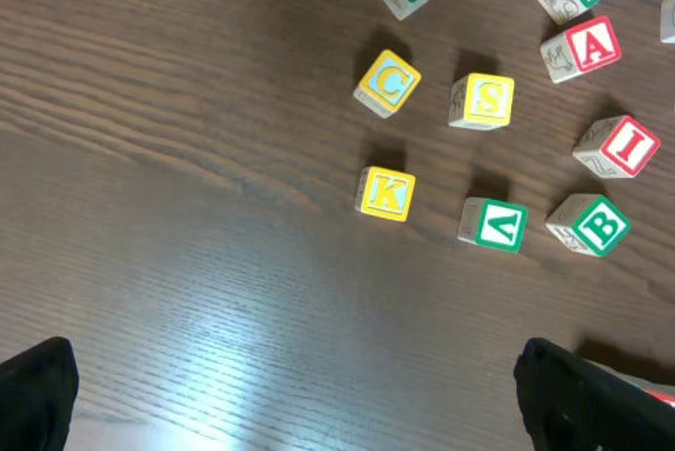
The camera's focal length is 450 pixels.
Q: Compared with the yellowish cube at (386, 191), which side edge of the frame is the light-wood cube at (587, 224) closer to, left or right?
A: right
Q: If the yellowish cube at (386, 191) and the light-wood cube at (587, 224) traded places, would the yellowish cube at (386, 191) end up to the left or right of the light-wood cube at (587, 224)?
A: right
